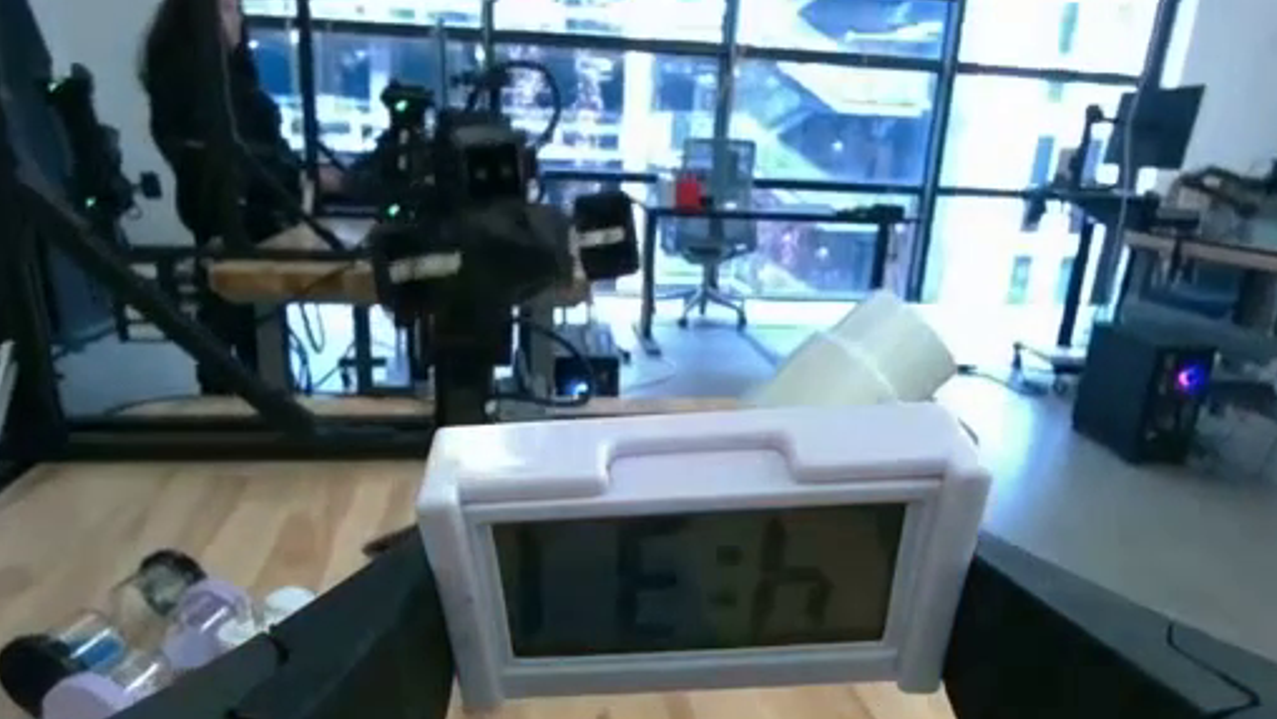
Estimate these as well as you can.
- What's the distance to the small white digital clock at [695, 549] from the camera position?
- 3.9 inches
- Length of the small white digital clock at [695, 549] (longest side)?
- 2.5 inches
